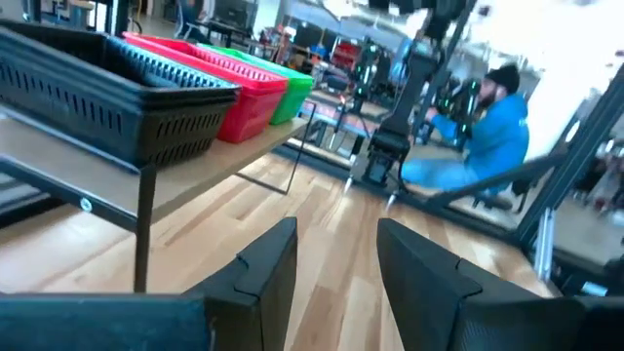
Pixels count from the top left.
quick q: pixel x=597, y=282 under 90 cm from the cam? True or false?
True
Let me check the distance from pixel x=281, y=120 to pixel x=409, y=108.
Approximately 32.6 cm
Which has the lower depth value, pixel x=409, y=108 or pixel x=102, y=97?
Pixel x=102, y=97
